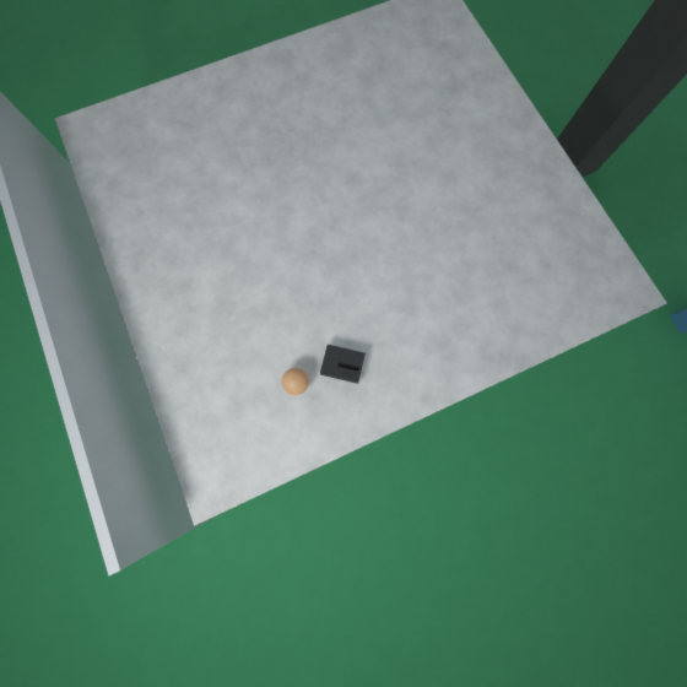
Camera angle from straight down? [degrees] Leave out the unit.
14
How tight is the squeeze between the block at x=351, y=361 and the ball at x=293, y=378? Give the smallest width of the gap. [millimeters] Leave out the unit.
28
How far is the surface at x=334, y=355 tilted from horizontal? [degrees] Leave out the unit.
0
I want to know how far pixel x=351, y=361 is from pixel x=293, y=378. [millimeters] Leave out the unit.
141
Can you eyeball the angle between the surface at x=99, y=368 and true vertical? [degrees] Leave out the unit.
0
